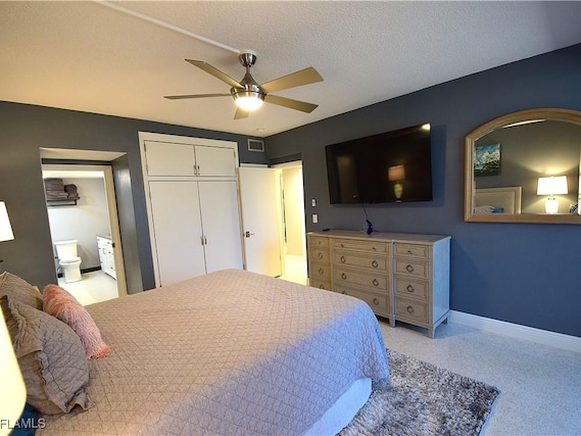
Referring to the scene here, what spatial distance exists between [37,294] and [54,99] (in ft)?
6.88

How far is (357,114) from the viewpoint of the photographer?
11.6 ft

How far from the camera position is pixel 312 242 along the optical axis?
12.1 ft

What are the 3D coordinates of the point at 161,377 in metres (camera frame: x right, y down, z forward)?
(-0.55, 0.68, 1.21)

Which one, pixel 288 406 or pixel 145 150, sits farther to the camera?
pixel 145 150

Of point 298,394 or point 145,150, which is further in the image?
point 145,150

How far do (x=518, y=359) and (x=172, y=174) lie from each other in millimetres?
4253

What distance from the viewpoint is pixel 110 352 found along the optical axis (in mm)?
1442

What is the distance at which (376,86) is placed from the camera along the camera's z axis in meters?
2.78

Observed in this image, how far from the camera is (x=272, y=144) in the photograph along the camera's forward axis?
4780mm

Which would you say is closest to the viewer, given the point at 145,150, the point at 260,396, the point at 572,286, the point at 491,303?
the point at 260,396

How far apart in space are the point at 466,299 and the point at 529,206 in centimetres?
110

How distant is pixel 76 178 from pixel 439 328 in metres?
6.97

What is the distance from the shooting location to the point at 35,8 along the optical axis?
61.3 inches

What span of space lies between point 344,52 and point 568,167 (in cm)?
206

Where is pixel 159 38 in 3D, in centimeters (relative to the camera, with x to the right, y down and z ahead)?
(-85, -118, 186)

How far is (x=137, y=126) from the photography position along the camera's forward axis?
3580 mm

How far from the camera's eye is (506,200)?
8.17 feet

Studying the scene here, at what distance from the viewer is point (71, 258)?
5.47 meters

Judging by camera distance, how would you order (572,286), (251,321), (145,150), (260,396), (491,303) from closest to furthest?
(260,396) → (251,321) → (572,286) → (491,303) → (145,150)

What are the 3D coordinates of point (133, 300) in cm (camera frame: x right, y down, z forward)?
(-121, 64, 221)

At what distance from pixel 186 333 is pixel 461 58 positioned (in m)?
2.90

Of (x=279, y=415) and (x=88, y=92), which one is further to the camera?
(x=88, y=92)
